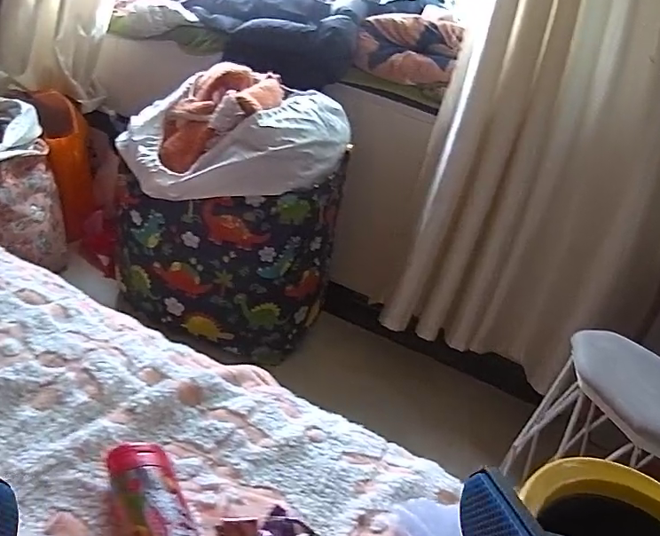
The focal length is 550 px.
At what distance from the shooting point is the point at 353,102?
1.403 m

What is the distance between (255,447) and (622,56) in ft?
4.213

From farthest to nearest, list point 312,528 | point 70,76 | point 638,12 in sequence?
point 70,76 > point 638,12 > point 312,528

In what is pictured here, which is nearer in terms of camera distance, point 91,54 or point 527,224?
point 527,224

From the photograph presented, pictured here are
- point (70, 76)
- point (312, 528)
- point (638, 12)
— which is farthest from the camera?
point (70, 76)

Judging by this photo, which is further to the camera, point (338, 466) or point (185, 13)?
point (185, 13)

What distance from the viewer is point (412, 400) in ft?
4.435

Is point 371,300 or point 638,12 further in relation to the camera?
point 371,300

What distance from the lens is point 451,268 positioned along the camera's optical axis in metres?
1.320

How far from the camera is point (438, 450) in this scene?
47.53 inches

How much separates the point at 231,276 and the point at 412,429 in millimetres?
557

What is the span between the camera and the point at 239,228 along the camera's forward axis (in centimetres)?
110.2

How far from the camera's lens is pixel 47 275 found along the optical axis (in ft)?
1.369

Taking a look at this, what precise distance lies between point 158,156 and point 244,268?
0.298 meters

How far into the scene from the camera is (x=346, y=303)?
60.99 inches

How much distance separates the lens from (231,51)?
143.8 centimetres

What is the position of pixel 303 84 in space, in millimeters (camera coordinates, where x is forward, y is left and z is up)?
(1382, 55, 482)

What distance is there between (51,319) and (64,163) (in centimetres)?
122.2

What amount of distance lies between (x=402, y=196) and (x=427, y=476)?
112.8cm

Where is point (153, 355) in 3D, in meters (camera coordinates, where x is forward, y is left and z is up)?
(0.356, 0.121, -0.059)

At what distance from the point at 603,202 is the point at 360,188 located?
0.635m

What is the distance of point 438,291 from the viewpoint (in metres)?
1.352

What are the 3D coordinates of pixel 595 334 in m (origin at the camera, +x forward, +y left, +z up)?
(0.916, -0.493, -0.105)
